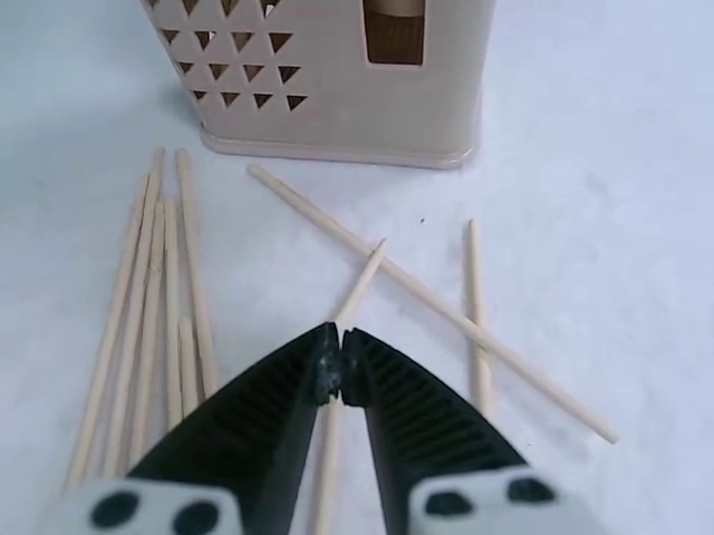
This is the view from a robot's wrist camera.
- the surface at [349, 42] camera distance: 20 centimetres
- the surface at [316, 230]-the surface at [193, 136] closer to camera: the surface at [316, 230]
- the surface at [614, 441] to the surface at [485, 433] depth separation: 9 centimetres
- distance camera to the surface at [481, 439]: 9 centimetres
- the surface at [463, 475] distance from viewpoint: 8 centimetres
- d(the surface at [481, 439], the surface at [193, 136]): 24 centimetres
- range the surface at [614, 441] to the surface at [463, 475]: 13 centimetres
